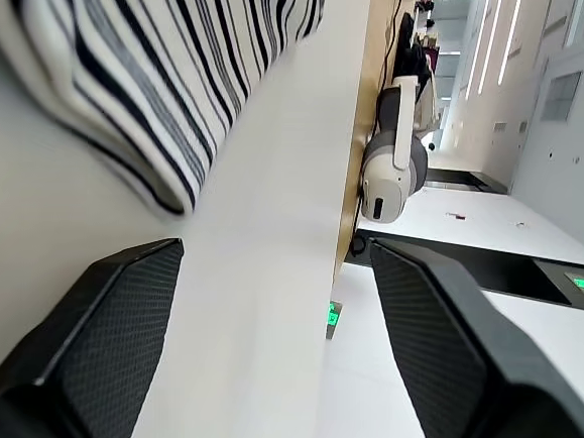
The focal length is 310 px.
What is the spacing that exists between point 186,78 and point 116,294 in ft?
0.218

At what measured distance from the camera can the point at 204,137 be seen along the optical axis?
0.351 ft

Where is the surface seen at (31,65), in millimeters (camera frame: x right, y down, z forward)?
(-53, -31, 61)

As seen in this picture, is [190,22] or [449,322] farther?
[190,22]

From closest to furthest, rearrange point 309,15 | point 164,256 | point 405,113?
point 164,256 → point 309,15 → point 405,113

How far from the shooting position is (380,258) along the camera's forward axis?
0.308ft

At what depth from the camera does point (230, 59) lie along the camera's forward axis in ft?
0.383

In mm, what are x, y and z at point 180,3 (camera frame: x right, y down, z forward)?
(-32, -61, 87)

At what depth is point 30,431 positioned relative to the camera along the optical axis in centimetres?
4.7

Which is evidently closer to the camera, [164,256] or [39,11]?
[39,11]

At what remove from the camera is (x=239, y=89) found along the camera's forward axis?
127 mm

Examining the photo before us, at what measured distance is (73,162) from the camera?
7.2 centimetres

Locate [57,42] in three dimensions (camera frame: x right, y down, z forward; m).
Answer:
(-0.047, -0.035, 0.060)

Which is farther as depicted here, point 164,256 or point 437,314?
point 164,256

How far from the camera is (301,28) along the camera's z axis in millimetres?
163

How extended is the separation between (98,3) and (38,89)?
0.023 meters

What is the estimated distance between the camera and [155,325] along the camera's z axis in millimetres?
81

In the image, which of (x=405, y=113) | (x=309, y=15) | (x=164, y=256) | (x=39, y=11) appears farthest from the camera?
(x=405, y=113)

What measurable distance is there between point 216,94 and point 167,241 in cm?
5.7

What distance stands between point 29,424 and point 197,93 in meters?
0.093

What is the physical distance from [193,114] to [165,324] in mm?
66

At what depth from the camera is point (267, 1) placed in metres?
0.133
